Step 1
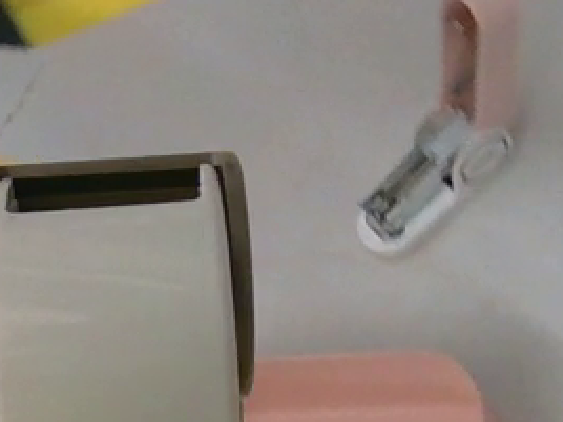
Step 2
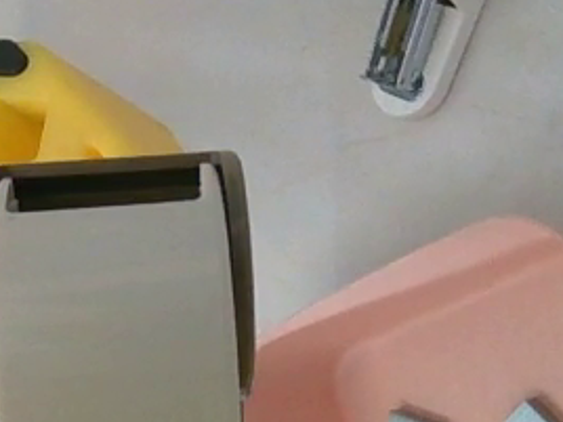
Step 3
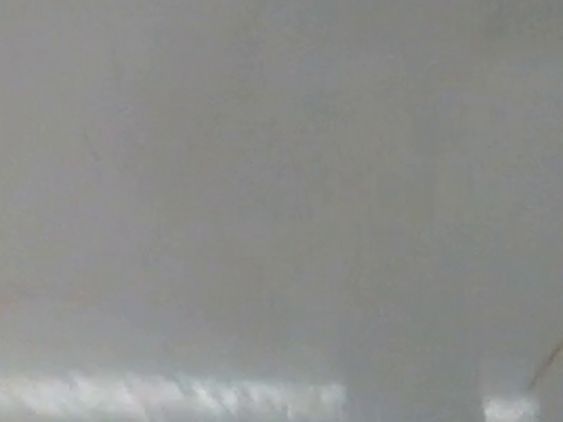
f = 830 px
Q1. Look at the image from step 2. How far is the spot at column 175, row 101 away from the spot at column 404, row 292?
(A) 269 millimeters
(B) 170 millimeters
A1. (B) 170 millimeters

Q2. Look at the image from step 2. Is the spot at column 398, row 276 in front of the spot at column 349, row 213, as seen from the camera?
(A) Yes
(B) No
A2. (A) Yes

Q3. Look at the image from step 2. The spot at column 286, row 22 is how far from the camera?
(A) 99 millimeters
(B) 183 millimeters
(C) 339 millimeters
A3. (C) 339 millimeters

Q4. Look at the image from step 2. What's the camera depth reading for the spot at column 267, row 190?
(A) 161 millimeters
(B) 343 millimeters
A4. (B) 343 millimeters

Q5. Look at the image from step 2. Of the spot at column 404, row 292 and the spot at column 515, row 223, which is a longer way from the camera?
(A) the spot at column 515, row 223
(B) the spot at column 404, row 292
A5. (B) the spot at column 404, row 292

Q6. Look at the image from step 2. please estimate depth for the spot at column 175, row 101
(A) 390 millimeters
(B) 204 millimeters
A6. (A) 390 millimeters

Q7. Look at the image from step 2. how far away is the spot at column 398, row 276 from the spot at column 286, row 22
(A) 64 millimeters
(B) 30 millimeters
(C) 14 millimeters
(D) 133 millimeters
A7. (D) 133 millimeters

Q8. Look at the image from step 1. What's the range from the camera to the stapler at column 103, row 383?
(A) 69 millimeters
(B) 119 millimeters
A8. (A) 69 millimeters

